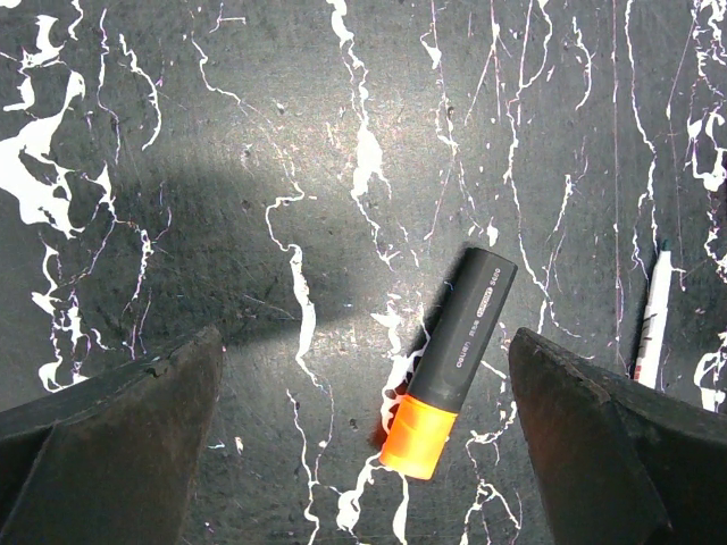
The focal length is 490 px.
### How far away from the viewer does the point at [293, 159] sit?
200 millimetres

### Compare the depth of the point at [118, 69] and the point at [444, 430]; which is closer to the camera?
the point at [118, 69]

### How distant is the point at [293, 159] from the point at [398, 193]?
47 millimetres

### Work out how far the point at [192, 172] is from the point at [81, 326].
74 millimetres

